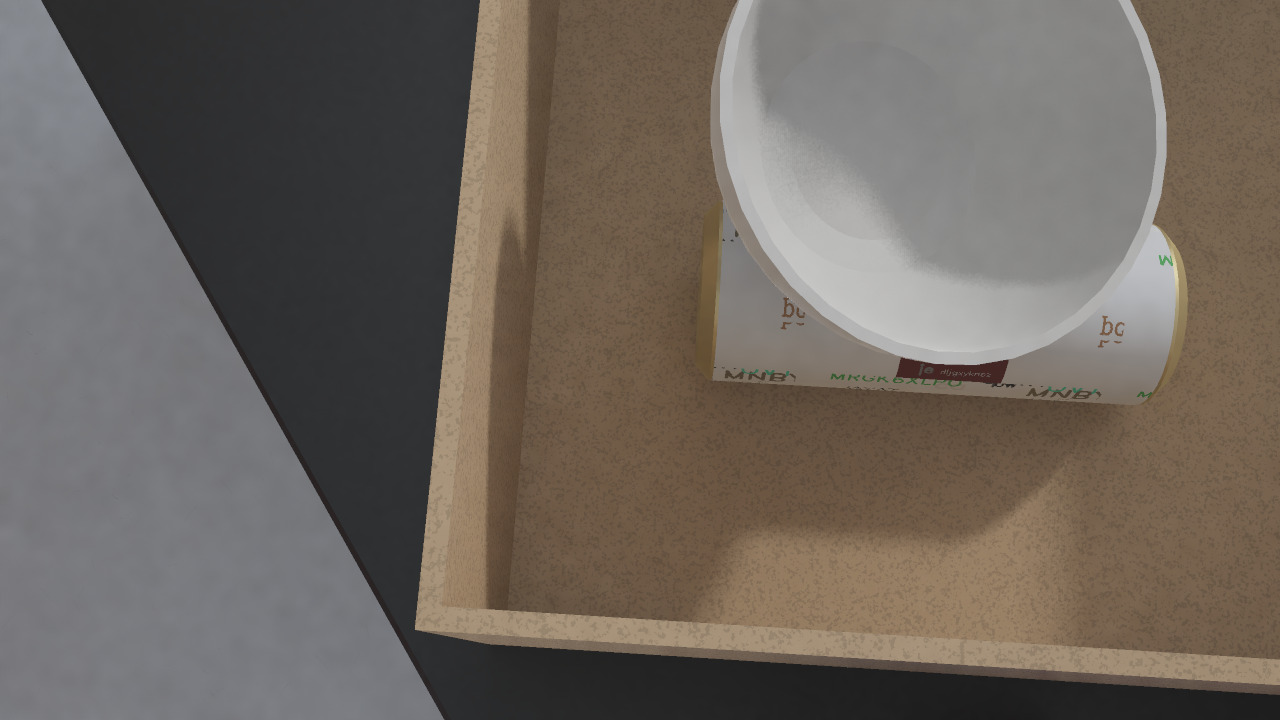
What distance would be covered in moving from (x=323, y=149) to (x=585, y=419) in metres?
0.127

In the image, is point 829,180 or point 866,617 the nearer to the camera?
point 829,180

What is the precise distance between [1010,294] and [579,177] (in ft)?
0.487

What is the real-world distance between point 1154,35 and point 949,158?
0.123 m

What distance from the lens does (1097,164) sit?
0.331 meters

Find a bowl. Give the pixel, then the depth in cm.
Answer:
(940, 164), 35.0 cm

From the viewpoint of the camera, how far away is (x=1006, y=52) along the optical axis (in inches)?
13.44

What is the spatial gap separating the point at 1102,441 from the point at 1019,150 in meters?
0.100

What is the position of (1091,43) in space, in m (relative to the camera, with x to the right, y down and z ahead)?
(0.117, -0.082, 0.326)

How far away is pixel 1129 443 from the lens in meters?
0.388

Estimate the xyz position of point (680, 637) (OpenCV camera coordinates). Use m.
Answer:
(0.008, 0.057, 0.261)

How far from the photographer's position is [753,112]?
33.0cm

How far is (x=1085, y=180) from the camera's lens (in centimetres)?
33.3

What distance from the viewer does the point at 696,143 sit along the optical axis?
16.29 inches

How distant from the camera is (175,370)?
1309mm

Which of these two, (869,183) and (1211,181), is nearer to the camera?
(869,183)

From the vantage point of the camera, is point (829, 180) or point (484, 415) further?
point (829, 180)

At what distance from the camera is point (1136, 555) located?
0.380 metres
